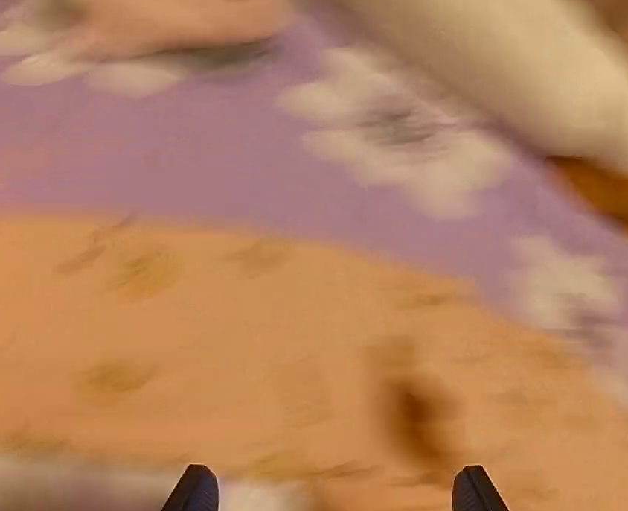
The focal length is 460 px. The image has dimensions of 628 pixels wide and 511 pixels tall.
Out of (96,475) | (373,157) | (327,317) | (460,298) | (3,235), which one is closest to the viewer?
(96,475)

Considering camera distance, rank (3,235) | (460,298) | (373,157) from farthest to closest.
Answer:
(373,157) > (460,298) > (3,235)

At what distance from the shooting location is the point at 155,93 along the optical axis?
365 mm

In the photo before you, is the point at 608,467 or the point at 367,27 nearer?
the point at 608,467

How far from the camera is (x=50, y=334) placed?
184 millimetres

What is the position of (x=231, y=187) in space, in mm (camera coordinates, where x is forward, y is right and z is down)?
(318, -57, -48)

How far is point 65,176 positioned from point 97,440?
16.7 centimetres

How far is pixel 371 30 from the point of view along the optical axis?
53.6cm

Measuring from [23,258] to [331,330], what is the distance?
0.17m

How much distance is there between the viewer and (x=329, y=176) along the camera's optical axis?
1.277 ft

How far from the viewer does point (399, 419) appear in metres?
0.24

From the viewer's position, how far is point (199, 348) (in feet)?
0.71

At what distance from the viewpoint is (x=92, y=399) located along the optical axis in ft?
0.57

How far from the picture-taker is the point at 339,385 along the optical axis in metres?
0.24

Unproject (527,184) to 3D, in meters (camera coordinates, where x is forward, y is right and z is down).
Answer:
(0.545, 0.267, -0.101)

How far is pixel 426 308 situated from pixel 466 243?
0.14m

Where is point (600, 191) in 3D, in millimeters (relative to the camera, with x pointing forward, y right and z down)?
(568, 398, -111)

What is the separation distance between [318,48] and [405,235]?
288 mm

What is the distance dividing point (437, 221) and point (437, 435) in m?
0.24

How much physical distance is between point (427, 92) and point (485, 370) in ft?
1.22

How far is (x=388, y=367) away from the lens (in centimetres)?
26.3

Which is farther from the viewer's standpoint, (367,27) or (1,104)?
(367,27)

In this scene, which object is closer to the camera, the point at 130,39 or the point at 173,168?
the point at 173,168
